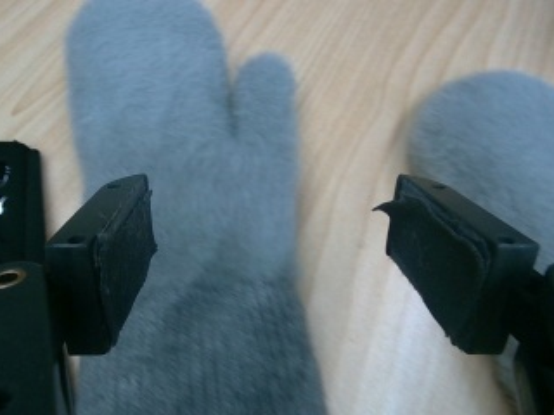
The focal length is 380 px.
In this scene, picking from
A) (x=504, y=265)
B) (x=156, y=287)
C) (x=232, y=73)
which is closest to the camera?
(x=504, y=265)

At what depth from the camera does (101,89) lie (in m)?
0.184

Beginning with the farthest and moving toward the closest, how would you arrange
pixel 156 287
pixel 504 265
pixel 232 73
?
pixel 232 73
pixel 156 287
pixel 504 265

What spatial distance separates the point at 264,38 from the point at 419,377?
185 mm

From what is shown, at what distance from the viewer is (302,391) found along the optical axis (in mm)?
138

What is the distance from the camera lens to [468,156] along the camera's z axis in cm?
16.1

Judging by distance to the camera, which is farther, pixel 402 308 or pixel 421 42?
pixel 421 42

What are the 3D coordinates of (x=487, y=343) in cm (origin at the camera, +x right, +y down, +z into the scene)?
(4.2, 2.7, 7.8)

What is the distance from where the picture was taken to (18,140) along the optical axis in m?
0.179

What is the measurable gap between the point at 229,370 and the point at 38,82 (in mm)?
180

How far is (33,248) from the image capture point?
0.150 meters

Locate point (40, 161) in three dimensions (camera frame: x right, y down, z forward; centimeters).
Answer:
(-11.6, -2.2, 17.4)

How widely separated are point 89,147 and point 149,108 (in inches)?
1.37

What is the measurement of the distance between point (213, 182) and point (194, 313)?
0.189ft

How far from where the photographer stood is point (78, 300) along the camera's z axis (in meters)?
0.068

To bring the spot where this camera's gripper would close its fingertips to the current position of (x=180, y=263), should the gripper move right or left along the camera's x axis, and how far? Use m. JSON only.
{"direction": "left", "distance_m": 0.040}

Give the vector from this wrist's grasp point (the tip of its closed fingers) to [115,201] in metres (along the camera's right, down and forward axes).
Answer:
(-0.038, -0.003, -0.028)

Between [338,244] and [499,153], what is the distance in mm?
74

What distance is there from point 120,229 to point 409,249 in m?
0.071

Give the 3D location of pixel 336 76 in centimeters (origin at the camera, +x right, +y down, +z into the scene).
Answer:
(3.2, -7.0, 20.5)

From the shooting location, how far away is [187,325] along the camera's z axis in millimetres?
144

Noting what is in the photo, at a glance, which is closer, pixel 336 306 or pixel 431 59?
pixel 336 306

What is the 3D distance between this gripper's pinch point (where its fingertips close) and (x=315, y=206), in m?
0.065

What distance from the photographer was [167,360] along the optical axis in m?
0.138

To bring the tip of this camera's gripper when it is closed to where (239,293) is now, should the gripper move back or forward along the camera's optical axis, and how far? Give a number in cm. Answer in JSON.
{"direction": "forward", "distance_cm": 3.9}

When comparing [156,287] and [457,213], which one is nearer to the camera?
[457,213]

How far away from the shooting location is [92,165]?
0.170m
